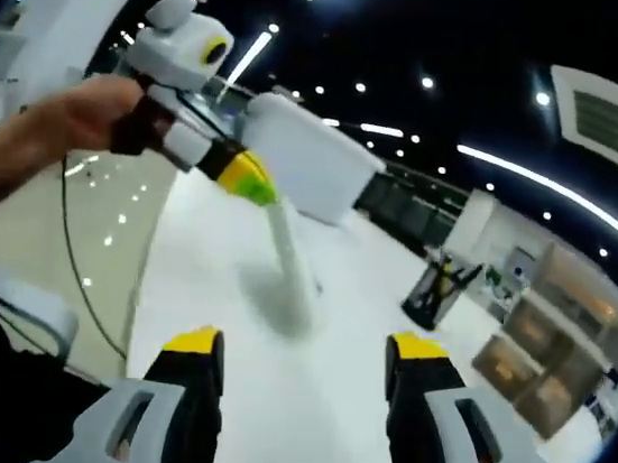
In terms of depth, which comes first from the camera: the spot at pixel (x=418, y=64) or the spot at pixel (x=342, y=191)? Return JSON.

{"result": "spot at pixel (x=342, y=191)"}

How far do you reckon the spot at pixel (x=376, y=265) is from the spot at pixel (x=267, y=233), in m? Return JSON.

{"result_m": 0.297}

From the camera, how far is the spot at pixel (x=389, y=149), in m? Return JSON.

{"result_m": 5.355}

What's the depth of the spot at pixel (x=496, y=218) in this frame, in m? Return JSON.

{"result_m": 4.128}

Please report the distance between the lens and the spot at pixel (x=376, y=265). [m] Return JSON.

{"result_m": 0.557}

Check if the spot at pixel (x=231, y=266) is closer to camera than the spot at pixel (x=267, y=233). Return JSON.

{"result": true}

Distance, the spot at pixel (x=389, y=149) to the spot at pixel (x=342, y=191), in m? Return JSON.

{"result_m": 5.389}

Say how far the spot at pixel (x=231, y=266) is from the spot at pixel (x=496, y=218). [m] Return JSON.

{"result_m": 5.800}

